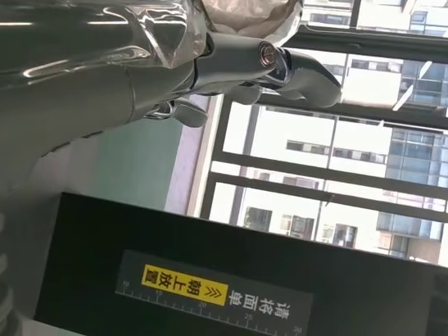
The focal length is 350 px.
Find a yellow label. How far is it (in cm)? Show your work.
Pixel: (188, 286)
Opposite edges: (143, 274), (226, 295)
Size in pixels = √((226 - 143)² + (295 - 274)²) = 86 px
Actual size ≈ 9.3 cm
Depth = focal length · actual size / size in pixels = 350 · 9.3 / 86 = 37.8 cm
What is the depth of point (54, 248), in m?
0.404
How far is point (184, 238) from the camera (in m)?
0.373
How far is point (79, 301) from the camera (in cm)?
38.8
